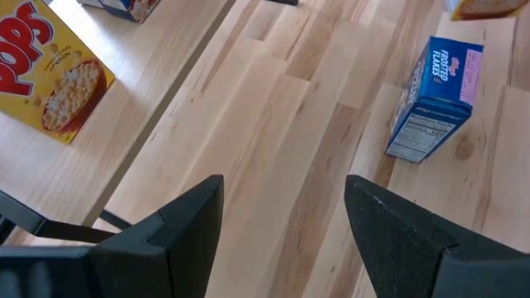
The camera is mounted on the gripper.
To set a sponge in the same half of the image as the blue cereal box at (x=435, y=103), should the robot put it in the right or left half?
right

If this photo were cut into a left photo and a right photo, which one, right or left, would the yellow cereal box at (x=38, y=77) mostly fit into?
left

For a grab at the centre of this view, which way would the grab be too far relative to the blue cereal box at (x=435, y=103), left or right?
left

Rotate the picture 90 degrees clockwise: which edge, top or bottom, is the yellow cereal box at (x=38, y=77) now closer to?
top

